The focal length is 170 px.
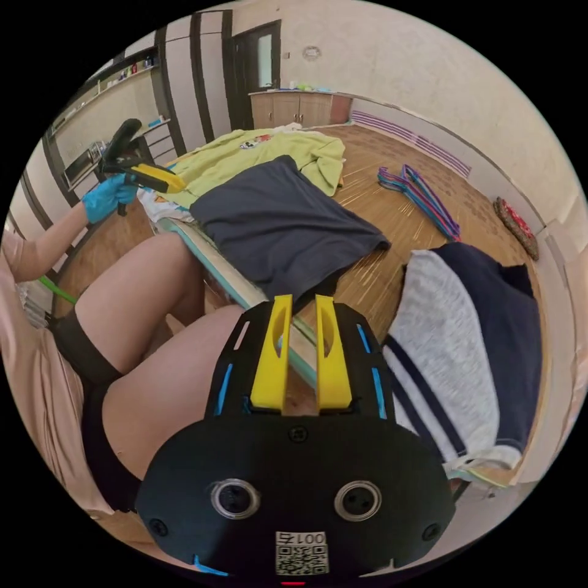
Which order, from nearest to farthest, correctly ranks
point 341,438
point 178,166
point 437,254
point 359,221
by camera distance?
point 341,438 < point 437,254 < point 359,221 < point 178,166

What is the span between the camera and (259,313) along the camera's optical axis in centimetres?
9.9

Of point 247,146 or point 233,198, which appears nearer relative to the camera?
point 233,198

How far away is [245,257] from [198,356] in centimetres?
17.2

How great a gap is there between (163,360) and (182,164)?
0.75m

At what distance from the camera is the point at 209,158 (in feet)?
1.42

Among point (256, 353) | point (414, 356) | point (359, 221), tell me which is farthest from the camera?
point (359, 221)

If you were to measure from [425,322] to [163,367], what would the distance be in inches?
12.14

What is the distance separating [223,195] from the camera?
30.3 centimetres

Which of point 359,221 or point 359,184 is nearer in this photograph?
point 359,221

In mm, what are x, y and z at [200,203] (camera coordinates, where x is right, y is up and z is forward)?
(-200, 199, 293)

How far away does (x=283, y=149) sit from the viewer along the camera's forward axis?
1.464 ft

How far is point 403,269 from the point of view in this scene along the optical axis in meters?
0.34

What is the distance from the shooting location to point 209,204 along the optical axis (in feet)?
0.96

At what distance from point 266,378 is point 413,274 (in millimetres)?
285

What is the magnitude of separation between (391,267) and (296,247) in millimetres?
210

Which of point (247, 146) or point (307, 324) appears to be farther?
point (247, 146)

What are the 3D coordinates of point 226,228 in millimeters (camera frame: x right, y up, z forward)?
(-129, 131, 289)

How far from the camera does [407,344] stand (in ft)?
0.53

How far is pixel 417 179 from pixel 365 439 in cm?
89.4

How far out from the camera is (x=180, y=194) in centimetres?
41.0

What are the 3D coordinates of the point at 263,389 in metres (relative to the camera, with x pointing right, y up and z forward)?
(-0.013, -0.036, 0.062)

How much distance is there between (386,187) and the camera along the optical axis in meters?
0.50
